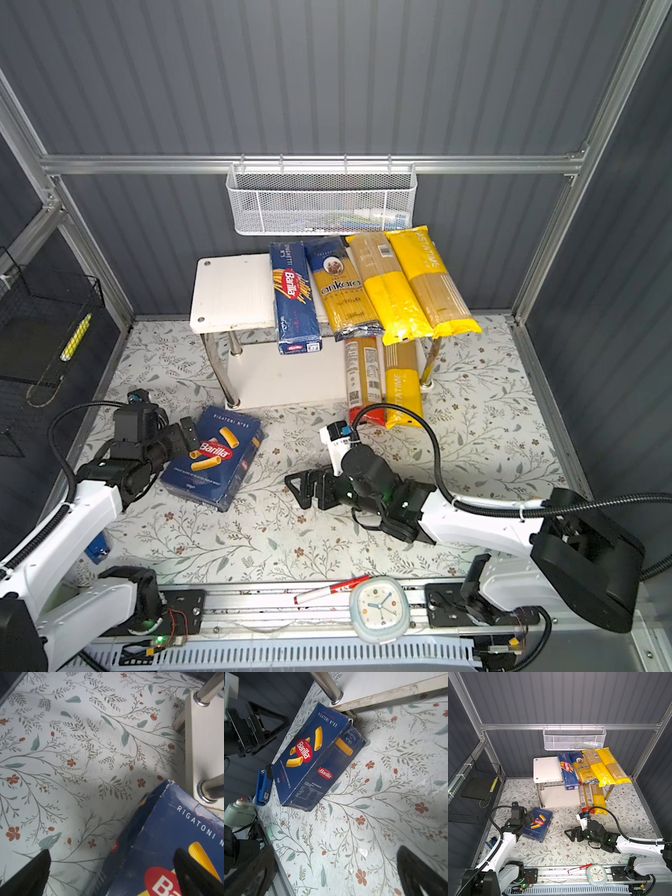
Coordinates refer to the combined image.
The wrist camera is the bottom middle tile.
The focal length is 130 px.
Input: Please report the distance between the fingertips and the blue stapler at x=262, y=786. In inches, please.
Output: 17.4 in.
